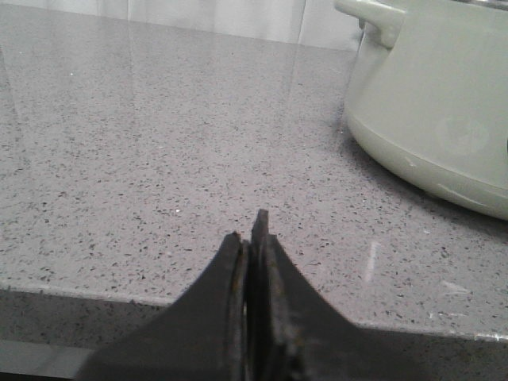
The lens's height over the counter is 14.3 centimeters.
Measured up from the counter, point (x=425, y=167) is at 3.2 centimeters.
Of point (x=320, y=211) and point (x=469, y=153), point (x=320, y=211) is lower.
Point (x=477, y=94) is 8.5 centimeters above the counter.
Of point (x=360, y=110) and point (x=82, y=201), point (x=82, y=201) is lower.
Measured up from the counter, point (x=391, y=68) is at 8.3 centimeters.
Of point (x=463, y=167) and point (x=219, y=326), point (x=219, y=326) is higher.
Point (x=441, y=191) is 1.8 centimeters above the counter.
